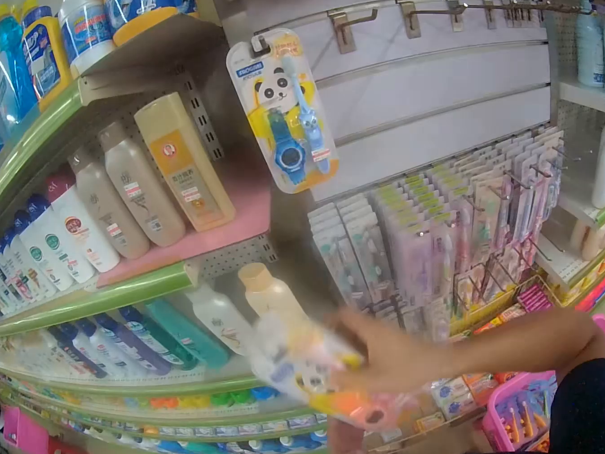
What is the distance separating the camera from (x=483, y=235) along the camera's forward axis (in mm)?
471

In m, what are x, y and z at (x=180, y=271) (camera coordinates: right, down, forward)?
(-0.148, 0.055, 0.310)

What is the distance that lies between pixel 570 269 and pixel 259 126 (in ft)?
3.448

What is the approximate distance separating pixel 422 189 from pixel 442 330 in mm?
403

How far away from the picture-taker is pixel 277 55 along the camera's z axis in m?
0.272

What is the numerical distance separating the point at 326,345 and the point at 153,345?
45.3 centimetres

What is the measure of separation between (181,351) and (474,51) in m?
0.837

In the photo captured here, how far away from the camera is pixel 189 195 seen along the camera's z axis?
316mm

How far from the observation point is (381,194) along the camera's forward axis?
1.555 feet

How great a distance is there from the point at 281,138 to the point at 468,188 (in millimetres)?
328

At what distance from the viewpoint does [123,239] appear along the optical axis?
1.114 feet

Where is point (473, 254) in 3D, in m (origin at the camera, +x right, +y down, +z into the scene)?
(0.370, 0.068, 0.523)

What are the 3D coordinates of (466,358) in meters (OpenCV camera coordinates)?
(0.156, 0.135, 0.218)

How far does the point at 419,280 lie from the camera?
1.508 ft

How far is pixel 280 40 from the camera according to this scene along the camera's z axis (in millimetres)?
265

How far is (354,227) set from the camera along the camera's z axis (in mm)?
447

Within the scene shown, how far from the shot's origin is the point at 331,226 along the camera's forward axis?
46.0 centimetres
